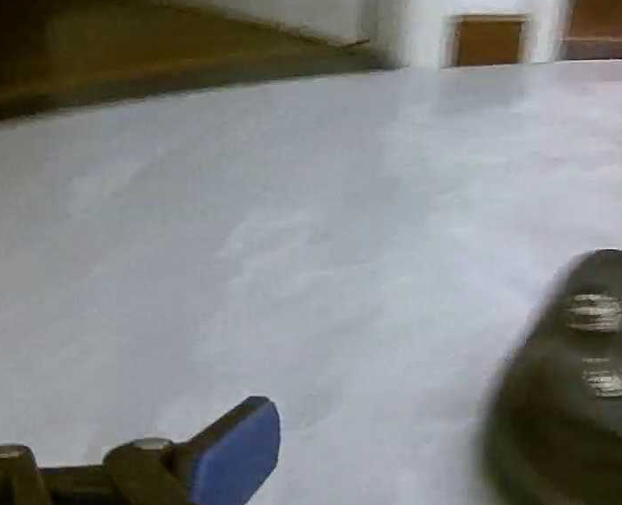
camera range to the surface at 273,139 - 75 centimetres
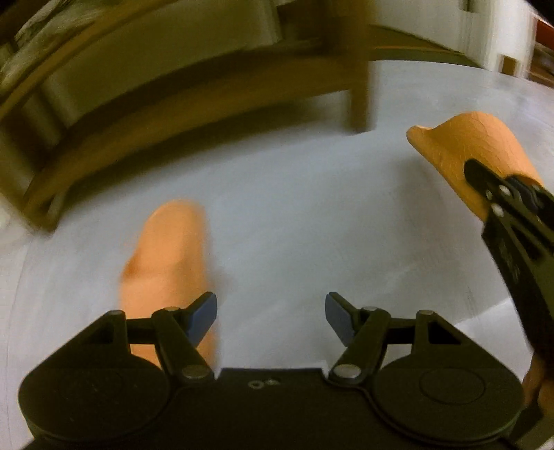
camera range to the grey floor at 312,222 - 31 centimetres
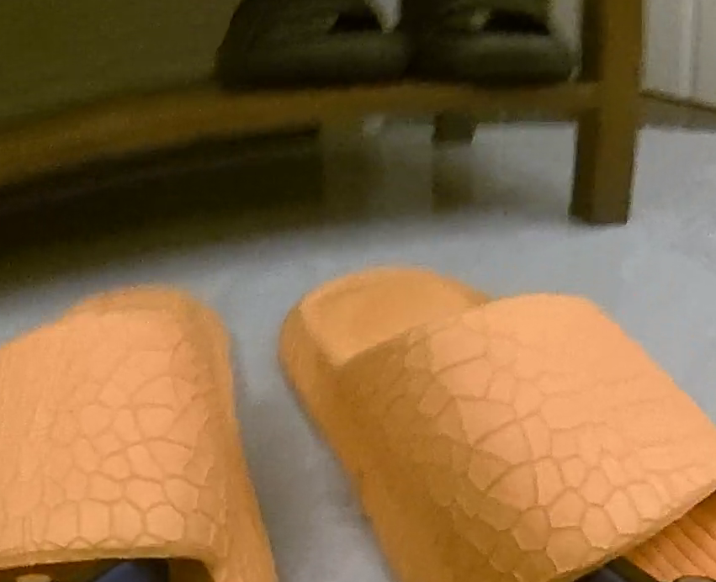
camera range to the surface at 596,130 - 39 centimetres
